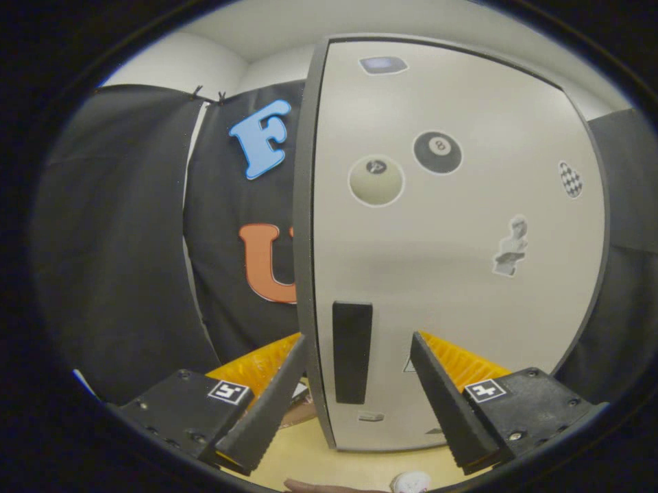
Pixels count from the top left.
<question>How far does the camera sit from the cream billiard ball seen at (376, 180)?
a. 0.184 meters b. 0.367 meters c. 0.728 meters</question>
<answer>a</answer>
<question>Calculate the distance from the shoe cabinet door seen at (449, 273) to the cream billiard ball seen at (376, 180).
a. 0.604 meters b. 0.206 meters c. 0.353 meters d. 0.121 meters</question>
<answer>d</answer>
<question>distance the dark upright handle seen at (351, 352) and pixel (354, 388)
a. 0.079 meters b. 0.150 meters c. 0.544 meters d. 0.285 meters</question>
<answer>a</answer>
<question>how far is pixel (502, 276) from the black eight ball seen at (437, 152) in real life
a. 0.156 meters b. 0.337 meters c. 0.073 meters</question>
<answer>a</answer>
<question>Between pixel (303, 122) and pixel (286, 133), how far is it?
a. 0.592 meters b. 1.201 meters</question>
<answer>a</answer>
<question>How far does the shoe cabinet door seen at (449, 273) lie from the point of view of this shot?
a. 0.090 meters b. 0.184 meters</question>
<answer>b</answer>
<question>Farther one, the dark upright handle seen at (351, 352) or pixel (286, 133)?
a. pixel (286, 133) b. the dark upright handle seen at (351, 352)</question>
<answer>a</answer>
